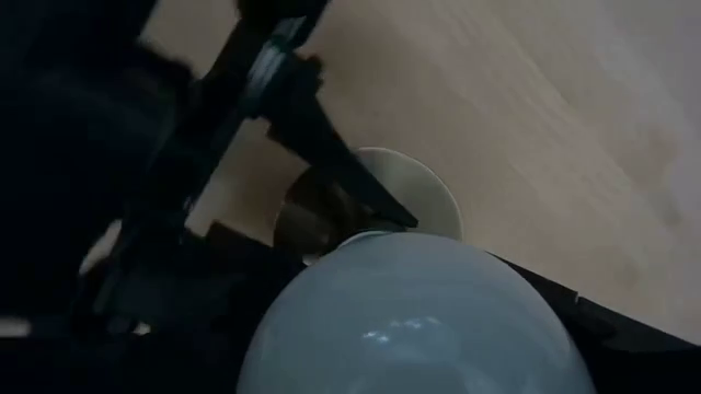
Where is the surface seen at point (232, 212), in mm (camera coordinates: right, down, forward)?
(-64, 7, 188)

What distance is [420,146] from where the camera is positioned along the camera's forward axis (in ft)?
0.608

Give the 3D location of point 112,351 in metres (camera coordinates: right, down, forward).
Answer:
(-0.024, 0.015, 0.035)

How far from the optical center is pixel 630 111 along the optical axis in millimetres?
181

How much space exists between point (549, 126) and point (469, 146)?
0.138 ft

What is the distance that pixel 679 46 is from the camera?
176 mm

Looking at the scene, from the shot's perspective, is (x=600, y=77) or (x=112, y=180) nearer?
(x=112, y=180)

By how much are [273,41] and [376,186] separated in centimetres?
6.0

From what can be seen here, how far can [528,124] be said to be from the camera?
0.183 meters

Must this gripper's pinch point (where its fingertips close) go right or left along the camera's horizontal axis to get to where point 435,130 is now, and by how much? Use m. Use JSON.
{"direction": "right", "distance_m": 0.032}

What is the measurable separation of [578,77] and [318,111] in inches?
5.79

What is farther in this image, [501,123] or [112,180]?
[501,123]

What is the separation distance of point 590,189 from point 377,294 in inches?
6.92

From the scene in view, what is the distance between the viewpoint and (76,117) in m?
0.048

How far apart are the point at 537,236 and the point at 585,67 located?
0.090m

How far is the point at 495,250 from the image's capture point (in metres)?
0.191

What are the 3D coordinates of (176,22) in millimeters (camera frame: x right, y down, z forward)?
(-90, -90, 181)

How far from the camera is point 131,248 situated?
4.32 inches

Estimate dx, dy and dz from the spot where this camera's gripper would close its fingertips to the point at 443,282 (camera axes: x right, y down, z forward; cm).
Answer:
(0.5, -0.4, -4.8)

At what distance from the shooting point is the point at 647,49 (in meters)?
0.177

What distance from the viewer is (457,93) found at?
0.182m

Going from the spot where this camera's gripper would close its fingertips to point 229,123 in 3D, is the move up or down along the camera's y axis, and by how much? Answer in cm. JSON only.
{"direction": "up", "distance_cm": 4.2}

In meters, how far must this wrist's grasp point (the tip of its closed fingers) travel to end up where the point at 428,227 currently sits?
0.084

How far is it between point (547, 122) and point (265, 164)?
5.80 inches
